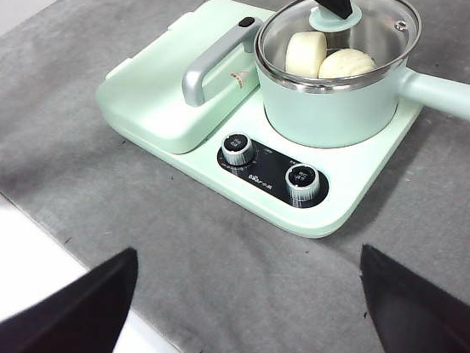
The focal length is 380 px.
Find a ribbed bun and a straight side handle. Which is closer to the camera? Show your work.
Ribbed bun: at (348, 63), depth ≈ 39.0 cm
Straight side handle: at (446, 95), depth ≈ 35.3 cm
Comparison: 35.3 < 39.0
Answer: straight side handle
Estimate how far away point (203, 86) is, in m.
0.44
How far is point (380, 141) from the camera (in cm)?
41.1
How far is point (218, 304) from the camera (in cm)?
38.7
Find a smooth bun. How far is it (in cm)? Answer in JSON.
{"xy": [306, 53], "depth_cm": 41.3}
